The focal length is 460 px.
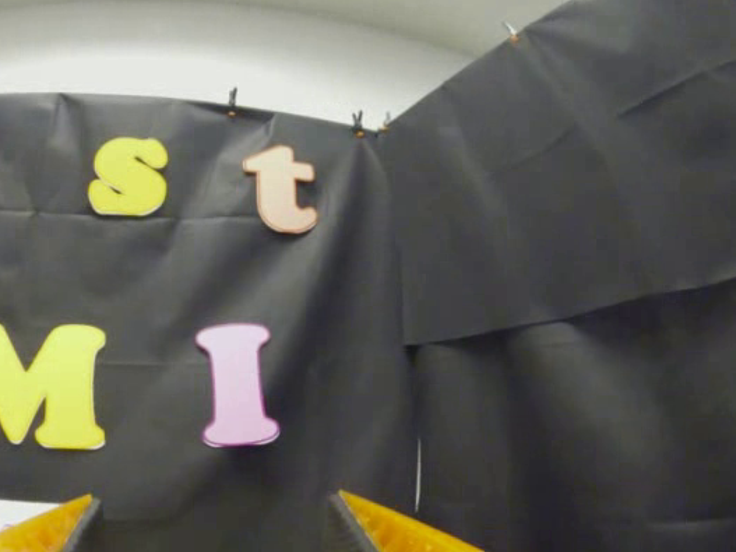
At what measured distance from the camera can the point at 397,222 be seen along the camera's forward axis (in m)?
1.160

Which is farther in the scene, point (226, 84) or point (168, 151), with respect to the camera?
point (226, 84)

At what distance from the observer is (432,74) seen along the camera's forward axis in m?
2.053

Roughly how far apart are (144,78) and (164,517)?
4.458 ft

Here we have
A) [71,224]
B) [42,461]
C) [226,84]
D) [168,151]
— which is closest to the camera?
[42,461]

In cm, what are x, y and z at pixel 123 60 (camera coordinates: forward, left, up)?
(114.6, 69.3, 82.7)

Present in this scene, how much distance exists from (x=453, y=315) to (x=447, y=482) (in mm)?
405

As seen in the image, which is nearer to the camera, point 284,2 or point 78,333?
point 78,333

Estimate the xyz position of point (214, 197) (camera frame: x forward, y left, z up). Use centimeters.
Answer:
(101.0, 35.3, 21.7)

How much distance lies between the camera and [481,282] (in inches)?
36.74

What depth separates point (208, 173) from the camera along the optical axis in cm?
103.2

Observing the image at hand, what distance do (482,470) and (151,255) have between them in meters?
0.874

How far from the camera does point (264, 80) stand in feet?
4.472

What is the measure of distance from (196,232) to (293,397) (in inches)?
18.53

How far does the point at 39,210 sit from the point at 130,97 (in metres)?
0.453

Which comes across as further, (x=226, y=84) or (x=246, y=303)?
(x=226, y=84)

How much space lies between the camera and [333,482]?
0.889m

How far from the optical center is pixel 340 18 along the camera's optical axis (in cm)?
201.3

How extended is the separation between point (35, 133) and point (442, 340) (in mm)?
1119

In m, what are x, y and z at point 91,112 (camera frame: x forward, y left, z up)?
(0.936, 0.661, 0.514)

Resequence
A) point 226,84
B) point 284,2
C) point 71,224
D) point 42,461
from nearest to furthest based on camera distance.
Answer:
point 42,461
point 71,224
point 226,84
point 284,2

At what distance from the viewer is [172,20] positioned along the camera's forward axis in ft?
4.460

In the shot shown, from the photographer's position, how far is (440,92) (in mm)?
1118
